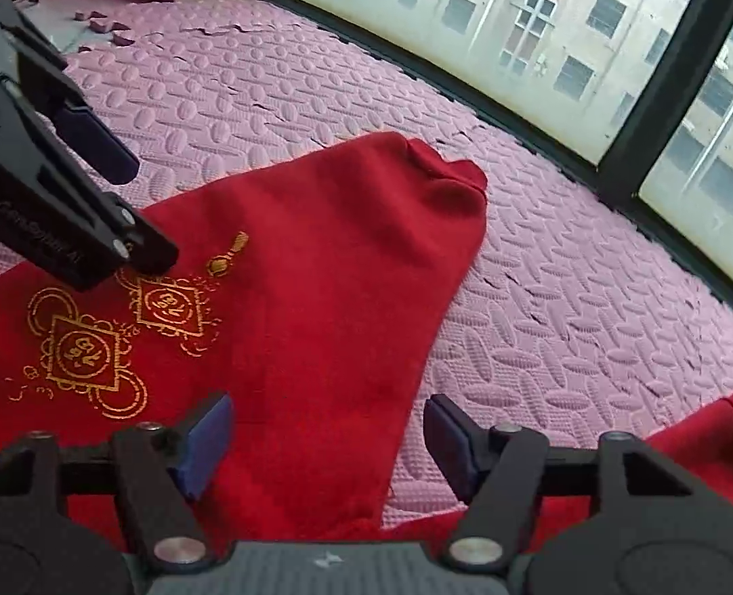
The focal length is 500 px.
Query: Would you say the surface at [35, 288] or the surface at [490, 101] is farther from the camera?
Result: The surface at [490, 101].
Query: The surface at [238, 204] to the surface at [336, 566], how far? A rough figure will do.
Result: 217 mm.
Query: Quick check: how far is the surface at [24, 403] from the surface at [337, 184]? A rough figure will do.
Result: 210 mm.
Query: In terms of distance from the camera, by what margin does the surface at [337, 184] exceed the surface at [238, 204]? A rough figure will do.
Result: 46 mm.
Query: I want to know how far the surface at [24, 403] is from the camera. A rough figure will do.
Result: 136 mm.
Query: Is the surface at [19, 72] more distant from the camera than 260 mm?
Result: No.
Query: The surface at [336, 566] is how far from the camera? A rough figure will do.
Result: 53 mm.
